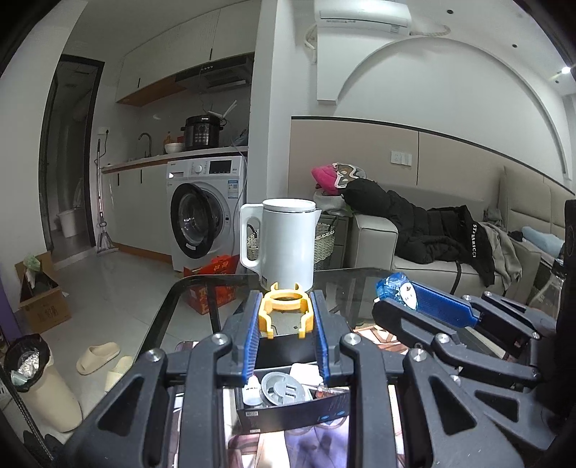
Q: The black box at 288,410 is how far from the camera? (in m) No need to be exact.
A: Roughly 0.18 m
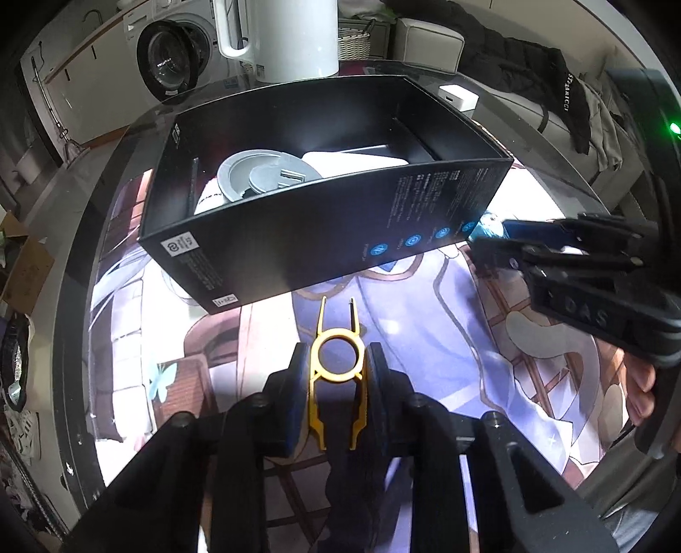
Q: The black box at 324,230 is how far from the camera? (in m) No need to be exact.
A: Roughly 0.11 m
